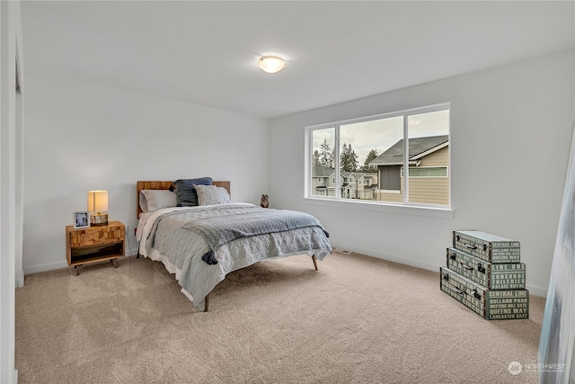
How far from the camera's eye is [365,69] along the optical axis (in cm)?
306

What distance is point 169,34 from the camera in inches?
92.3

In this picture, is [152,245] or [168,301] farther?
[152,245]

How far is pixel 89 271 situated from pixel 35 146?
1.60 m

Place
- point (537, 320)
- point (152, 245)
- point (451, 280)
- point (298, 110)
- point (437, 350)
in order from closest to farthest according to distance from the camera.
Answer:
1. point (437, 350)
2. point (537, 320)
3. point (451, 280)
4. point (152, 245)
5. point (298, 110)

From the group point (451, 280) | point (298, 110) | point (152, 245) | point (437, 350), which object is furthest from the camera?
point (298, 110)

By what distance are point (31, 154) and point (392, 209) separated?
453cm

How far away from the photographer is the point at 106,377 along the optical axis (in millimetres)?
1598

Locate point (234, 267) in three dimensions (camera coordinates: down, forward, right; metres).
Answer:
(0.71, 2.57, -0.49)

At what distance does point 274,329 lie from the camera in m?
2.11

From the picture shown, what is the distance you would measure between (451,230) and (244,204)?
2.75 m

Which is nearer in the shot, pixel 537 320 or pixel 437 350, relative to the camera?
pixel 437 350

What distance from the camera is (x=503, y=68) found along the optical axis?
2.89 meters

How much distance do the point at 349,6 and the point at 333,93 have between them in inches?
77.0

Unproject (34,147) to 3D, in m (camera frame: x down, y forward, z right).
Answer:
(-0.52, 3.22, -2.96)

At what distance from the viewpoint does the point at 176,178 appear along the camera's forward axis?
4395mm

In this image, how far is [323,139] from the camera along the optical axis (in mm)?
4871

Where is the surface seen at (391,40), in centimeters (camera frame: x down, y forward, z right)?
(-133, 242, 91)

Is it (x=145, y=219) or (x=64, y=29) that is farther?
(x=145, y=219)

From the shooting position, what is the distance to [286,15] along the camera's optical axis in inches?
81.4

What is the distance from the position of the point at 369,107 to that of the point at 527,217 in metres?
2.32

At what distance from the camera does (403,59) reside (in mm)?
2791

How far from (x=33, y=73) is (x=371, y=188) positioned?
4.55m
